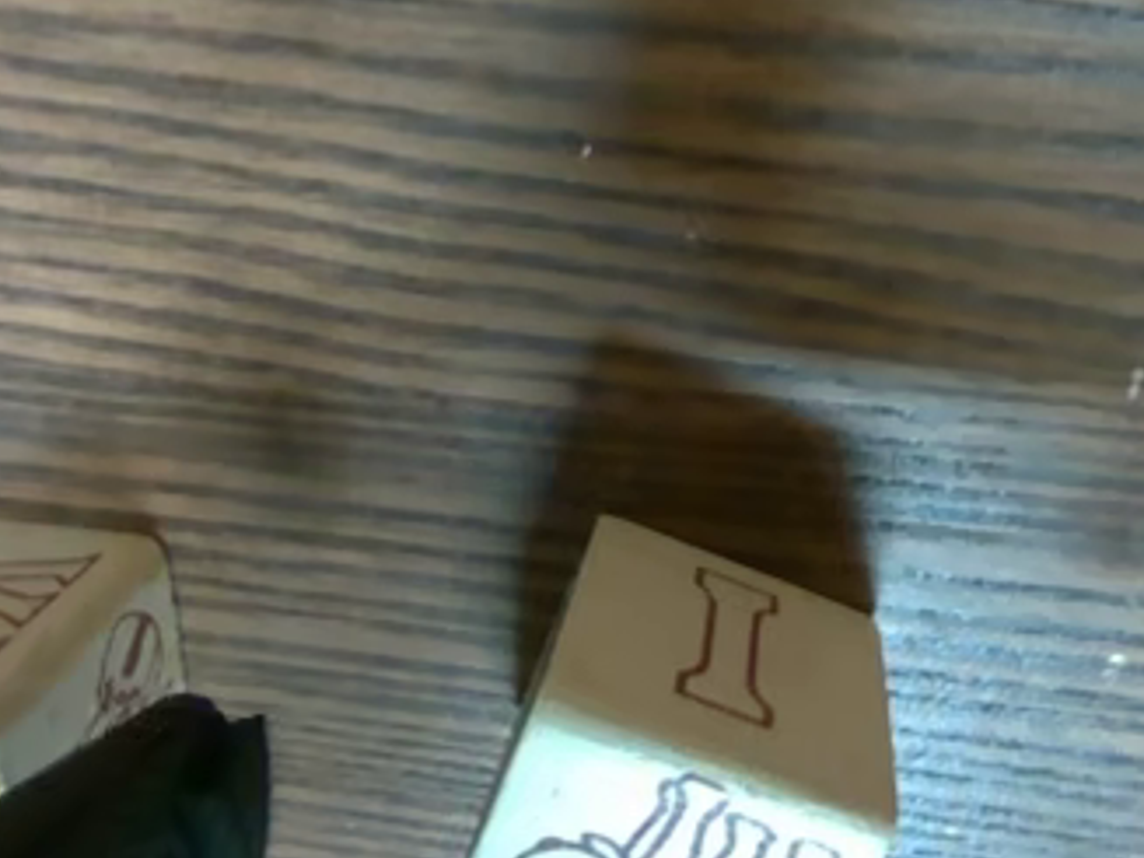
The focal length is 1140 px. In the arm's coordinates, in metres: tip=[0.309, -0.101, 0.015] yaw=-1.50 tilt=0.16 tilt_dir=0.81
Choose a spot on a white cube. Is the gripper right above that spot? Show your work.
White cube: pixel (690, 821)
Spot straight below the gripper: (663, 764)
Offset right in the picture ≈ 0.003 m
Offset up in the picture ≈ -0.002 m
Picture right, in the arm's axes = (cos(yaw), sin(yaw)) = (cos(-1.50), sin(-1.50)) = (0.071, -0.997)
Picture up, in the arm's axes = (-sin(yaw), cos(yaw)) = (0.997, 0.071)
Move = offset right × picture right + offset up × picture up = 0.003 × (0.071, -0.997) + (-0.002) × (0.997, 0.071) = (-0.002, -0.003) m
New position = tip + move = (0.309, -0.101) + (-0.002, -0.003) = (0.307, -0.104) m
Length of the move = √((-0.002)² + (-0.003)²) = 0.004 m
Lined up (within 0.02 m)? 0.004 < 0.02, so yes
